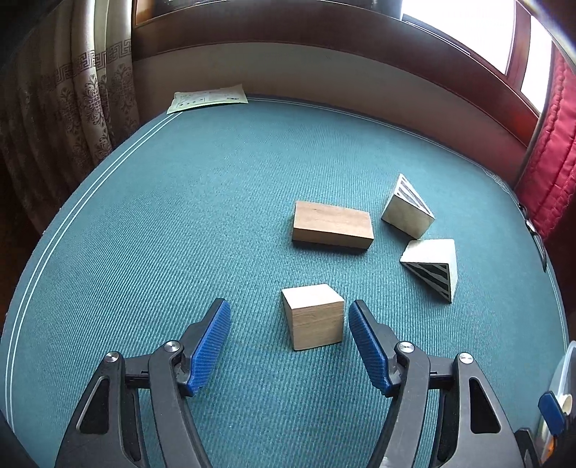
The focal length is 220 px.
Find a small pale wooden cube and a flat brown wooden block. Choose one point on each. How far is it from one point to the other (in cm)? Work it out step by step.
Small pale wooden cube: at (313, 315), depth ~ 11.2 cm
Flat brown wooden block: at (331, 225), depth ~ 15.4 cm
Offset in the image plane ~ 5.3 cm
Depth offset = 15.4 - 11.2 = 4.2 cm
Straight-line distance = sqrt(offset in the image plane**2 + depth offset**2) = sqrt(5.3**2 + 4.2**2) = 6.8 cm
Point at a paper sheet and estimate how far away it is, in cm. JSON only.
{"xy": [207, 98], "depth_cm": 32.3}
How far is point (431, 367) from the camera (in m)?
0.06
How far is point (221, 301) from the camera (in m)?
0.11
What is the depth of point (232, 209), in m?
0.17
